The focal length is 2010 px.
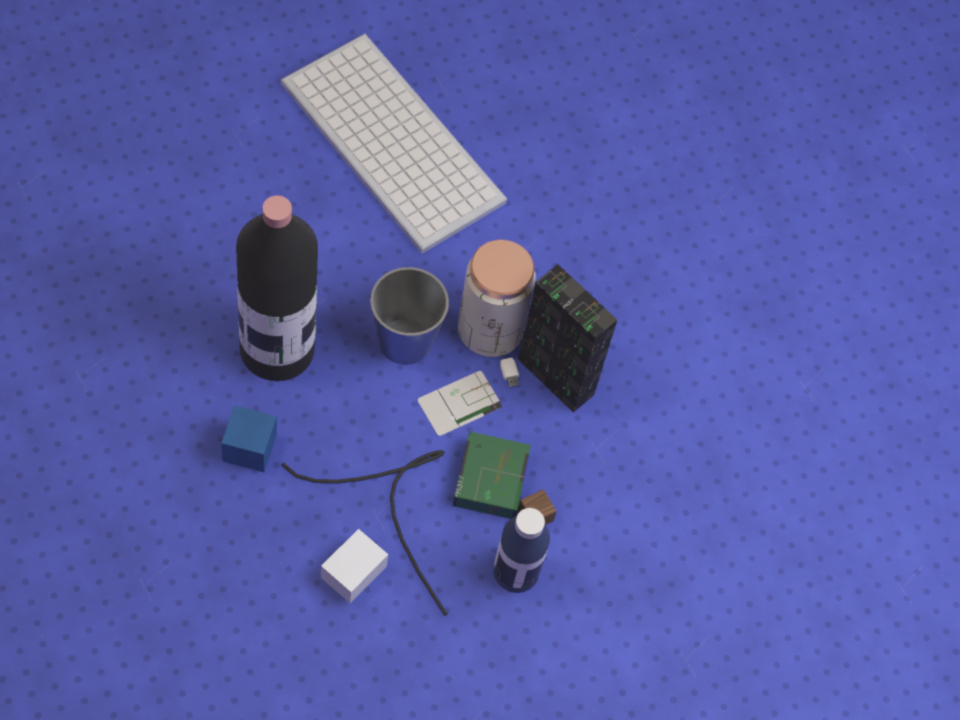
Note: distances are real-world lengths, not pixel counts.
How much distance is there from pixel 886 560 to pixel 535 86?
752 mm

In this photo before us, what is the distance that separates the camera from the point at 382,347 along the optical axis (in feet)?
7.721

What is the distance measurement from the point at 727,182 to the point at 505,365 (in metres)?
0.398

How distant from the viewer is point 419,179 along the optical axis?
2472 millimetres

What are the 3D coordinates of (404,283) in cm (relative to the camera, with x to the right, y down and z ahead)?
(-8.8, -8.9, 233.8)

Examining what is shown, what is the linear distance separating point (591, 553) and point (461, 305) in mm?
327

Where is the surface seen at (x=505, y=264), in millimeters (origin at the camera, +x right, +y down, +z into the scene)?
(29, -108, 2270)

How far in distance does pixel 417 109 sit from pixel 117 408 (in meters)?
0.544

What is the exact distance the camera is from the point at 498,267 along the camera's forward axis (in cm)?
226.8

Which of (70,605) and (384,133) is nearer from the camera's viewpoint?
(70,605)

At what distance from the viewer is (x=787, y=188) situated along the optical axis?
2.535 m

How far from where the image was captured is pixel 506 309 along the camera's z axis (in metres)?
2.278

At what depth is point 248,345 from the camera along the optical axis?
7.525ft

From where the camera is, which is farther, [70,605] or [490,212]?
[490,212]

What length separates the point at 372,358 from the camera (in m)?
2.370

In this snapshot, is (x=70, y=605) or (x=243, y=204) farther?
(x=243, y=204)

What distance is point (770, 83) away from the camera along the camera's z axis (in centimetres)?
260.9

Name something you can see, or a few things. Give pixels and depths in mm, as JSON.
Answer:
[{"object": "box", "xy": [491, 475], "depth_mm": 2282}]
